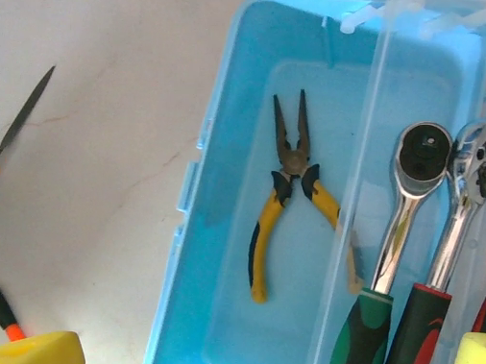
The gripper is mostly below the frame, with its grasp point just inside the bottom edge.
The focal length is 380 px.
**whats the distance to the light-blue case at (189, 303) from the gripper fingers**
approx. 0.166 m

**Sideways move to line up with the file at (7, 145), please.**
0.254 m to the left

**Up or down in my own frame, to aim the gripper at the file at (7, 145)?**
down

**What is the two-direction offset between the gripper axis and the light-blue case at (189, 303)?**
0.052 m to the left and 0.092 m down

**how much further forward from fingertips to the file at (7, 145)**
approx. 0.284 m

